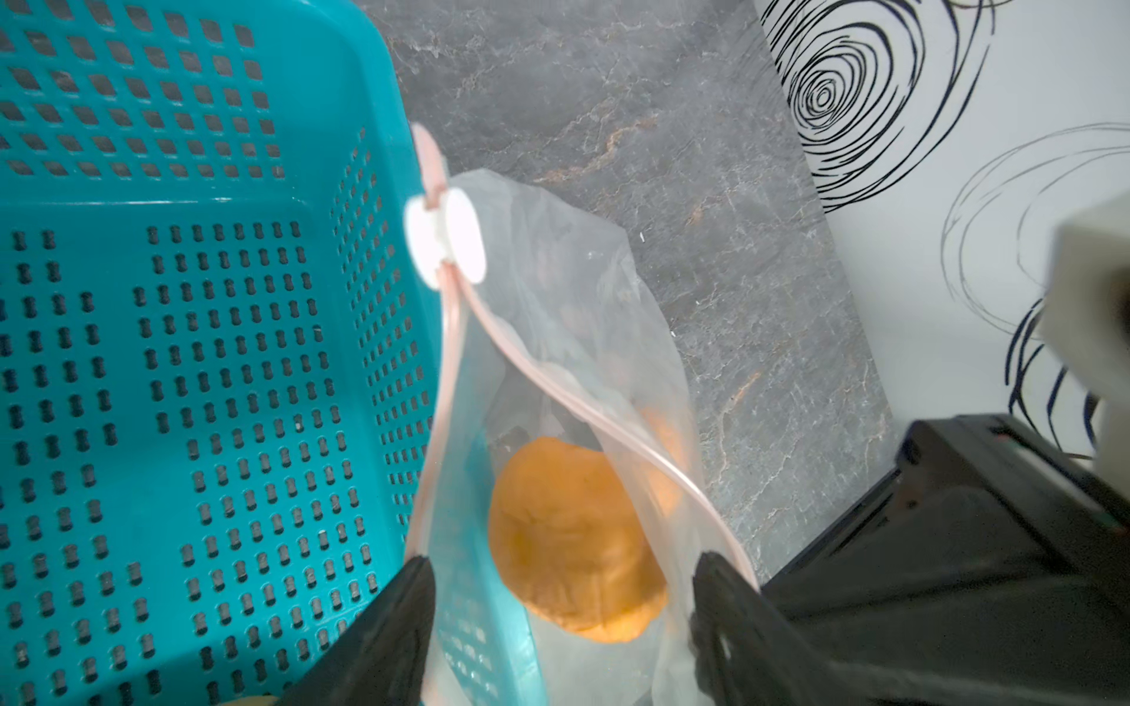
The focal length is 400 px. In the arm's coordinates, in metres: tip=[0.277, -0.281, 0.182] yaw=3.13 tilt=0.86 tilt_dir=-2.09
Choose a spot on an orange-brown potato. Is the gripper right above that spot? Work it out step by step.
Orange-brown potato: at (568, 538)
Going straight down, the gripper lands at: (421, 510)
Offset right in the image ≈ 0.017 m
Offset up in the image ≈ 0.003 m
Image right, in the arm's axes = (cos(yaw), sin(yaw)) = (cos(3.13), sin(3.13)) = (-1.000, 0.012)
Image up, in the arm's axes = (-sin(yaw), cos(yaw)) = (-0.012, -1.000)
Move = offset right × image right + offset up × image up = 0.017 × (-1.000, 0.012) + 0.003 × (-0.012, -1.000) = (-0.017, -0.003) m
Goal = tip + move = (0.277, -0.281) + (-0.017, -0.003) = (0.260, -0.284) m
Length of the move = √((-0.017)² + (-0.003)²) = 0.017 m
Lined up (within 0.02 m)? 0.017 < 0.02, so yes
